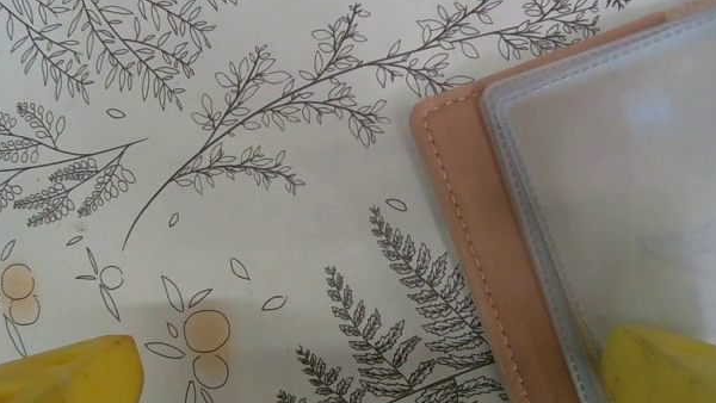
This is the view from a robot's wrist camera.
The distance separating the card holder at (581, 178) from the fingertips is 5.8 cm.
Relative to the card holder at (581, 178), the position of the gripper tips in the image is lower.
